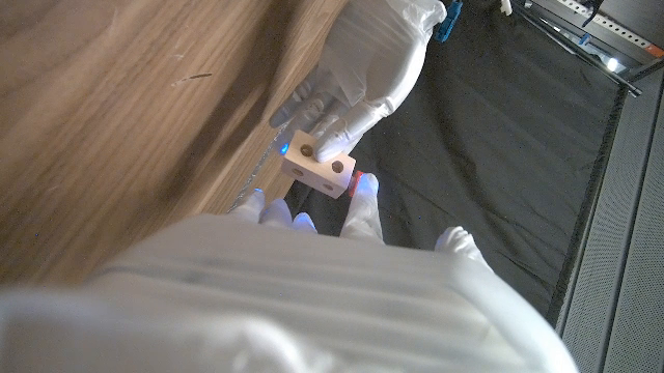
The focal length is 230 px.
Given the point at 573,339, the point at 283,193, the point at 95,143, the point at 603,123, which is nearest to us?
the point at 95,143

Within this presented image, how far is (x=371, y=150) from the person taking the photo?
2.294 feet

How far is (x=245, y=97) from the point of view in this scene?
10.00 inches

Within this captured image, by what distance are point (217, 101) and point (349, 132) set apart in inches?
5.14

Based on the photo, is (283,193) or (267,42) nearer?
(267,42)

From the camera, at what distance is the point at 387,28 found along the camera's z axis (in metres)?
0.195

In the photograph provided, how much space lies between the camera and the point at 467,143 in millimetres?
743

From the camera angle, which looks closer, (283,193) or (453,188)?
(283,193)

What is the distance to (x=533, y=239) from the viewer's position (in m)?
0.705

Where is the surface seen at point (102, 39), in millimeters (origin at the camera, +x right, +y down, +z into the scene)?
(-121, -74, 120)

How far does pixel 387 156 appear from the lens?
27.65 inches

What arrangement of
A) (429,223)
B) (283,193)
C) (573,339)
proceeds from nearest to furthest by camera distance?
(283,193) < (429,223) < (573,339)

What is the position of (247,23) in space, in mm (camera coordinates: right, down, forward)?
(-78, -140, 204)

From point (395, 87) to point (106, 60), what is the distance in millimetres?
190

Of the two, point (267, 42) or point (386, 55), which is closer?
point (386, 55)

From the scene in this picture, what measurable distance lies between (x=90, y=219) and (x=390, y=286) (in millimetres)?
211

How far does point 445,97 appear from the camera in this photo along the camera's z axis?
765mm

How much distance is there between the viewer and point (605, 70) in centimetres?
84.6

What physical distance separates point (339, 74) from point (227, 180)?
0.193 metres

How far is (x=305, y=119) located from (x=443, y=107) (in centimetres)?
67.9

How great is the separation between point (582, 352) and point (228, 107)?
1786mm

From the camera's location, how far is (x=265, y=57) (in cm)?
25.1

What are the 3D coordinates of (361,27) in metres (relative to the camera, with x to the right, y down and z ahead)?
(0.023, -0.138, 0.205)
